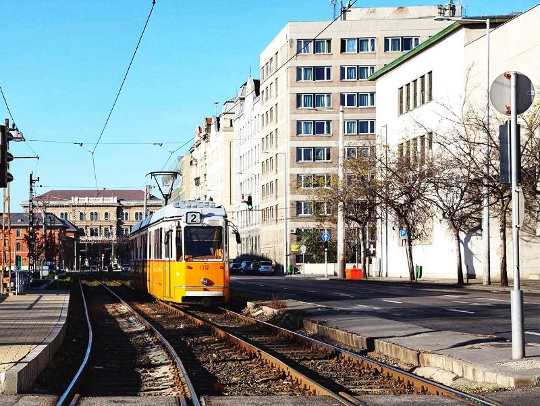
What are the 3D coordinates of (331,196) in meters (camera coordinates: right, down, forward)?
(4.19, -0.42, 60.66)

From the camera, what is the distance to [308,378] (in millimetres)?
11633

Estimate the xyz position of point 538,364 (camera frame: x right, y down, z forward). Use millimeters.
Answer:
(3521, 2117, 11609)

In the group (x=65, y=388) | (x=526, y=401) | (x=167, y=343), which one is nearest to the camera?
(x=526, y=401)

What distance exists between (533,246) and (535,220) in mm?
2470

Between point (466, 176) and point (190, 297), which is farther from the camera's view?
point (466, 176)

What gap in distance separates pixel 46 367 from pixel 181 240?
1349cm

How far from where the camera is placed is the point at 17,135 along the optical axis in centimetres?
4044

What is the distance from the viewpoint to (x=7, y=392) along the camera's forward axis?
415 inches

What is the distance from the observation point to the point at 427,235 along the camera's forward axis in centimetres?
5959

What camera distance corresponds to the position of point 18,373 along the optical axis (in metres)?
10.7

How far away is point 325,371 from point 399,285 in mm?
35055

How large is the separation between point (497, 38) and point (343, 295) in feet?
71.8

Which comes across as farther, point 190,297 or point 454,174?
point 454,174

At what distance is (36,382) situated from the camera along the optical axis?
12.1 metres

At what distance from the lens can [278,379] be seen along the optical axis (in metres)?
12.5

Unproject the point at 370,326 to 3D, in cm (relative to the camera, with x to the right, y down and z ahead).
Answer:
(215, 263, 1881)

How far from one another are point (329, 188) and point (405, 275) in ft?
29.0

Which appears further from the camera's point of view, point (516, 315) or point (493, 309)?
point (493, 309)

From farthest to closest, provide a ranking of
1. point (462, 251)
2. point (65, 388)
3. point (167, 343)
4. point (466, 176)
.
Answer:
point (462, 251)
point (466, 176)
point (167, 343)
point (65, 388)

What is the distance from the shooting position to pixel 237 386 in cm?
1204

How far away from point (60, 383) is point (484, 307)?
51.6 ft

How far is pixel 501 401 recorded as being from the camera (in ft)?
32.0
